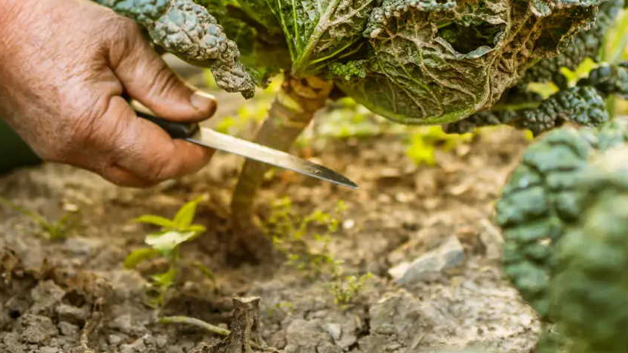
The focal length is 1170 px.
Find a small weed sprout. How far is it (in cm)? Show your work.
Position in the image: (166, 249)
Edge pixels: (147, 304), (189, 200)
Span in pixels = √((189 - 147)² + (304 - 200)²) = 112 px
Actual span ≈ 6.6 cm
Distance = focal length × actual span / span in pixels = 1170 × 6.6 / 112 = 68.9 cm
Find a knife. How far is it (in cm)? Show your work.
Position in the image: (239, 146)
Edge pixels: (124, 97), (353, 183)
Span in pixels = √((353 - 124)² + (183 - 97)²) = 245 px
Actual span ≈ 13.4 cm
Distance = focal length × actual span / span in pixels = 1170 × 13.4 / 245 = 64.0 cm
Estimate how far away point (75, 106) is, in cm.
62.3
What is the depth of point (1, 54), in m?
0.642
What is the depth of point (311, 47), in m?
0.604
